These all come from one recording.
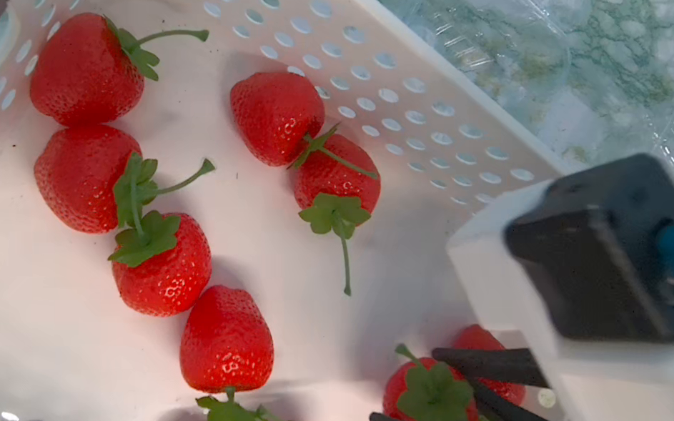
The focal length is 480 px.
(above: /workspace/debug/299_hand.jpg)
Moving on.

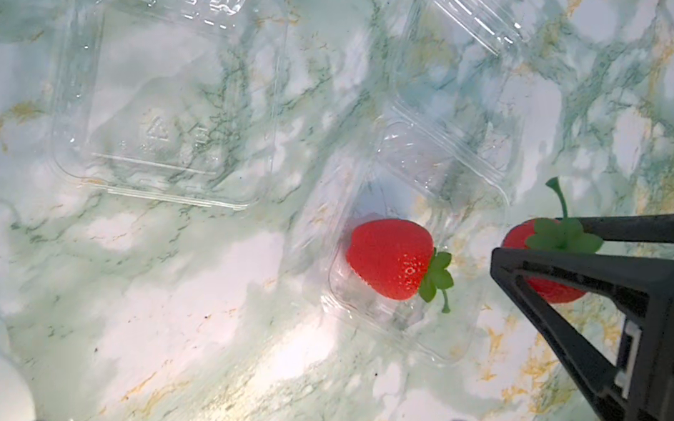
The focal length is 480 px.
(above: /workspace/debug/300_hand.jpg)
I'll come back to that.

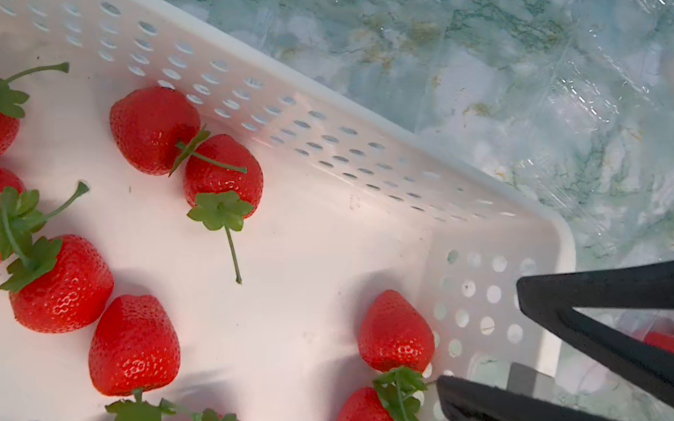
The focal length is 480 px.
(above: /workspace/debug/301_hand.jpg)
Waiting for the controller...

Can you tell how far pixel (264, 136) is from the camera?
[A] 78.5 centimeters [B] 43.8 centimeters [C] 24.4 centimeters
C

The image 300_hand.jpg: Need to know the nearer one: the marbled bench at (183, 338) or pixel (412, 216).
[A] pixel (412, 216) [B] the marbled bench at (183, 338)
B

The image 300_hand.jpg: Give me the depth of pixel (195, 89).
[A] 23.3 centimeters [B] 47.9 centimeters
A

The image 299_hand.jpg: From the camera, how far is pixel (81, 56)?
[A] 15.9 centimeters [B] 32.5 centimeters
A

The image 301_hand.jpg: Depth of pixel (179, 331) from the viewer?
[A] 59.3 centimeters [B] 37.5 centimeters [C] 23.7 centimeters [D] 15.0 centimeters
C

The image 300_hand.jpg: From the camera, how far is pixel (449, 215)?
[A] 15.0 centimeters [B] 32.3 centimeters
B

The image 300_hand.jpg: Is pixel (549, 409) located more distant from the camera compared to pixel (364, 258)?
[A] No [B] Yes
B

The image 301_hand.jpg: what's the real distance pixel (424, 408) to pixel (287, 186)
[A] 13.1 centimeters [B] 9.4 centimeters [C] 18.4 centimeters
A

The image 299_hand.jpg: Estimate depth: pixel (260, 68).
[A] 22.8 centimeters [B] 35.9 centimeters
A

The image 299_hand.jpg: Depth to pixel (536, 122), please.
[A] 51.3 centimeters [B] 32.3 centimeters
B

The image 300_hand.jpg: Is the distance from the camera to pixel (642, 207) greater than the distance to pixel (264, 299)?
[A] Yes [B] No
A

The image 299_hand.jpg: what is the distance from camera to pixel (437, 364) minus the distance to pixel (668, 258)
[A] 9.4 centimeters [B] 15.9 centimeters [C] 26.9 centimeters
A

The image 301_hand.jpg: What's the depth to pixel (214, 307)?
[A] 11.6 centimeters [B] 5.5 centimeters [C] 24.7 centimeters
C

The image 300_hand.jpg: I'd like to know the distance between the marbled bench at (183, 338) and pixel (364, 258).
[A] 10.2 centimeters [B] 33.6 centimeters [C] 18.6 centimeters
A

